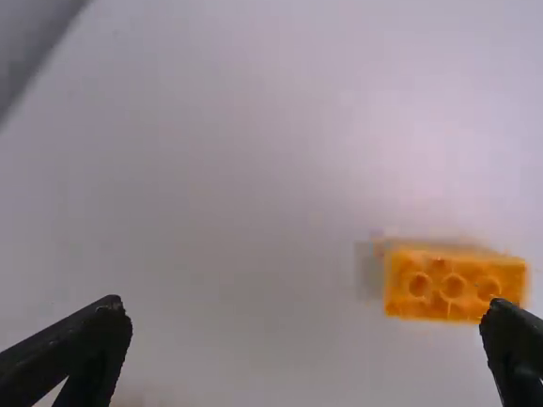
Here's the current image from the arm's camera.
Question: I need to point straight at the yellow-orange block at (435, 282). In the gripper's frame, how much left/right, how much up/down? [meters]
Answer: Shift 0.062 meters to the right and 0.043 meters down.

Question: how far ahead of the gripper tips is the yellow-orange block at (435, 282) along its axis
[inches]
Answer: Around 2.5 inches to go.

